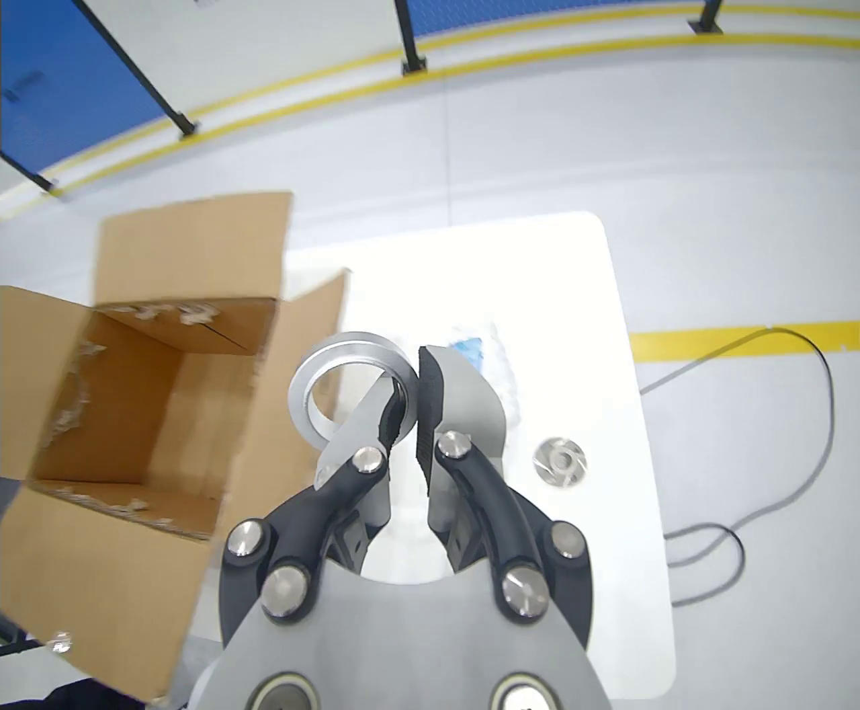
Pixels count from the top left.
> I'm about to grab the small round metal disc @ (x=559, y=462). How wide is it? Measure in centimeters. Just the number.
5.7
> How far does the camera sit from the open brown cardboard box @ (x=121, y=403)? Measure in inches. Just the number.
17.7
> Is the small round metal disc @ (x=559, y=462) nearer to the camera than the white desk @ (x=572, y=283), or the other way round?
small round metal disc
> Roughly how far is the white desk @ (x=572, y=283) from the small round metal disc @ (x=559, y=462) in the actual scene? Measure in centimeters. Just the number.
23.6
